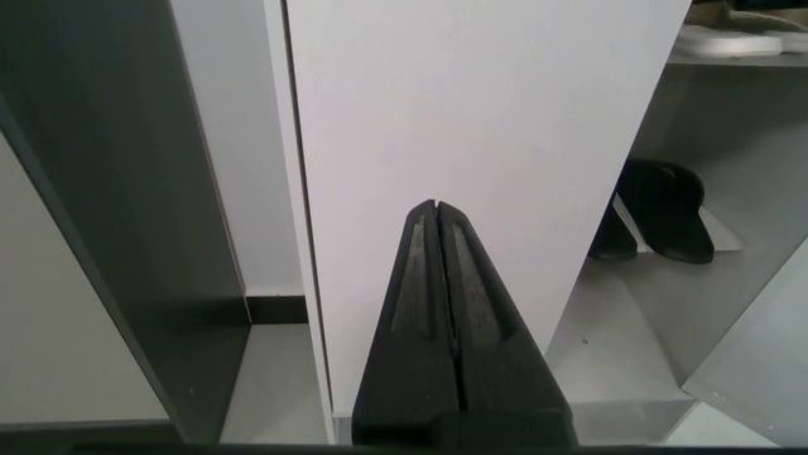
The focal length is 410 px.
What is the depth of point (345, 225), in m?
0.361
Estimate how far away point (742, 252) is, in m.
0.497
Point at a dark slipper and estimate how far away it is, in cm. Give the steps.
Location: (660, 188)
Endpoints: (632, 217), (701, 205)
Size in pixels = √((701 - 632)² + (217 - 205)²) = 70 px
True size ≈ 8.9 cm
Distance from the camera = focal length · true size / size in pixels = 410 · 8.9 / 70 = 52.1 cm
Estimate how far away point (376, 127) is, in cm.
31.0
